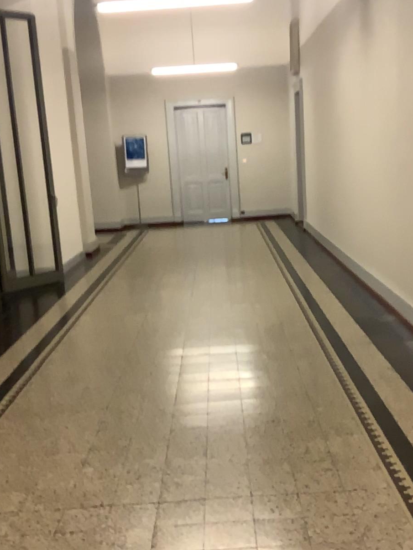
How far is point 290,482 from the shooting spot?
126 inches

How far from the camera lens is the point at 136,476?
338 cm

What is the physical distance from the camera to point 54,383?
4906 millimetres

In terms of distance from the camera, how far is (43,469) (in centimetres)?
352

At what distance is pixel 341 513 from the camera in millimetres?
2904

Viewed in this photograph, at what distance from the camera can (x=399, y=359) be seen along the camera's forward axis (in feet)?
15.6

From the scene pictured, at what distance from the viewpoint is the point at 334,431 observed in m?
3.76
